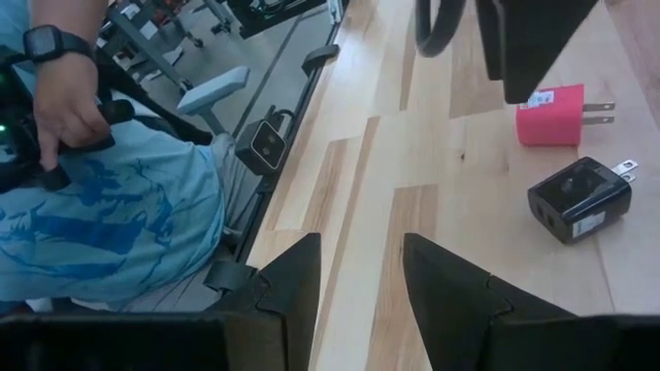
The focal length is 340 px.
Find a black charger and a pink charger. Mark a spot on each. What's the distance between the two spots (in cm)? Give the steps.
Black charger: pixel (581, 199), depth ≈ 18.3 cm
Pink charger: pixel (551, 120), depth ≈ 22.7 cm
Gap in the image plane ≈ 5.4 cm
Depth gap = 22.7 - 18.3 = 4.4 cm
Total distance = √(gap in the image plane² + depth gap²) = √(5.4² + 4.4²) = 7.0 cm
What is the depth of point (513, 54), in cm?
17.0
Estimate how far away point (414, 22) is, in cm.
44.5
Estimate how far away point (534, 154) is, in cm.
24.8
